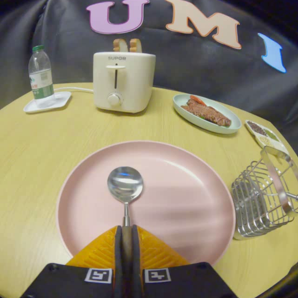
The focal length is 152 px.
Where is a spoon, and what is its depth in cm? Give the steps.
Location: (125, 184)
Opposite edges: (116, 199), (143, 188)
Size in the image = sqrt((143 - 116)^2 + (199 - 188)^2) = 29 px
Actual size ≈ 3.6 cm
Depth = focal length * actual size / size in the image = 152 * 3.6 / 29 = 18.9 cm
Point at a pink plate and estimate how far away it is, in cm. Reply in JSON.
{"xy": [182, 204], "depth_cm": 18.2}
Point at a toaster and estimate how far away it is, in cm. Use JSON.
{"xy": [123, 81], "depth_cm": 26.4}
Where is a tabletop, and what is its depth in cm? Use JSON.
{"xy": [5, 157], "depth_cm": 22.4}
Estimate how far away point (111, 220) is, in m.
0.16
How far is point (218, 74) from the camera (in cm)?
46.5
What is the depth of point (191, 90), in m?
0.58
